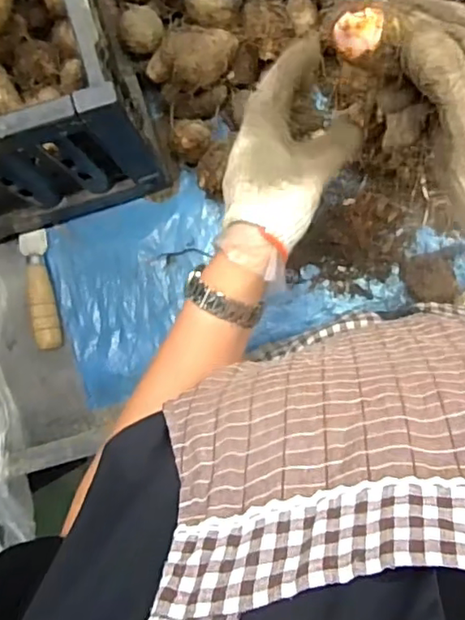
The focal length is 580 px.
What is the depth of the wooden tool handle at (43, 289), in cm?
61.1
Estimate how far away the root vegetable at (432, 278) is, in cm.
55.4
